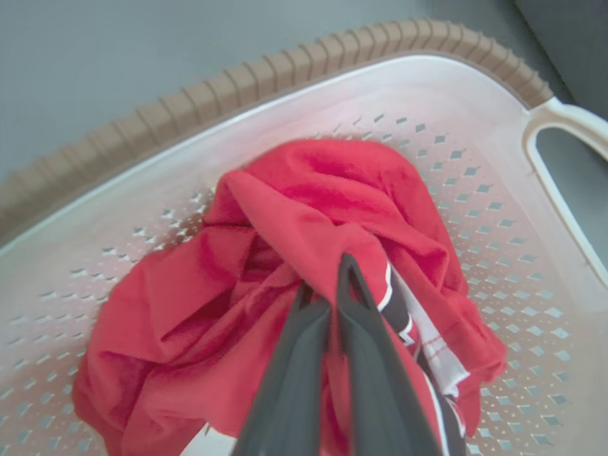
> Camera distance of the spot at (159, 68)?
About 8.0 inches.
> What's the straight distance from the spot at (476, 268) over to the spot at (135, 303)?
About 6.8 inches.
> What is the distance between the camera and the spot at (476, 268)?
About 6.6 inches.
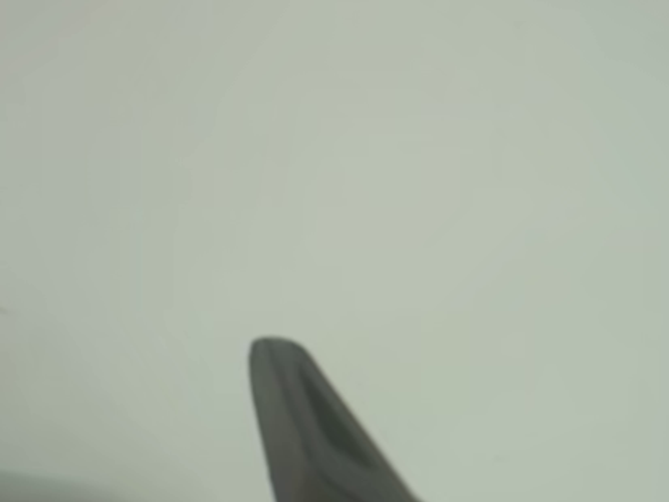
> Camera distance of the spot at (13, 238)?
About 24.2 inches.
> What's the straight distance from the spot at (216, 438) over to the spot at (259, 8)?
About 15.9 inches.
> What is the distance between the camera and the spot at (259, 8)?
About 21.1 inches.
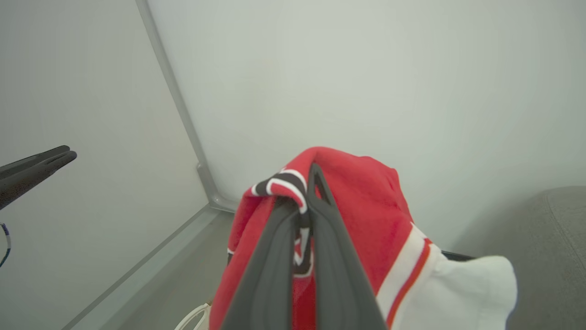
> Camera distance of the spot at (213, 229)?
About 34.7 inches.
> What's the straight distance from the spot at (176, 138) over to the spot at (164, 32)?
About 12.3 inches.
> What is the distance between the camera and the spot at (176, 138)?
About 28.2 inches.
